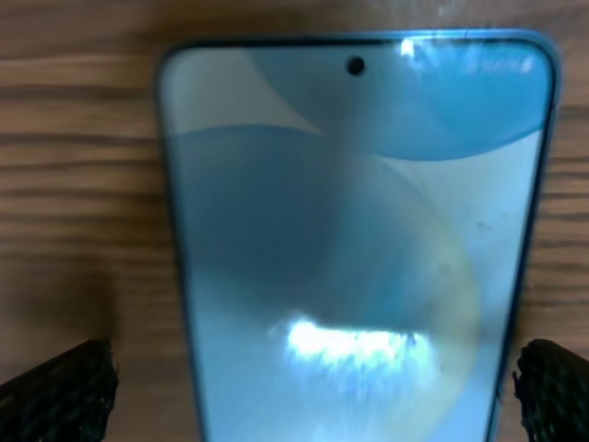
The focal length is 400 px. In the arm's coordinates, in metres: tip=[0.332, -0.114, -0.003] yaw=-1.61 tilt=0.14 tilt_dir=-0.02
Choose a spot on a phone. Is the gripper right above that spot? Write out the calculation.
Phone: at (355, 146)
Where the gripper would land: (301, 346)
Gap right in the image ~ 0.011 m
Gap up in the image ~ 0.050 m
Image right, in the arm's axes = (cos(yaw), sin(yaw)) = (cos(-1.61), sin(-1.61)) = (-0.039, -0.999)
Image up, in the arm's axes = (-sin(yaw), cos(yaw)) = (0.999, -0.039)
Move = gap right * image right + gap up * image up = 0.011 * (-0.039, -0.999) + 0.050 * (0.999, -0.039) = (0.050, -0.013) m
New position = tip + move = (0.332, -0.114) + (0.050, -0.013) = (0.382, -0.127) m
Distance to move = sqrt(0.050**2 + (-0.013)**2) = 0.052 m
Lined up (within 0.02 m)? 0.052 >= 0.02, so no
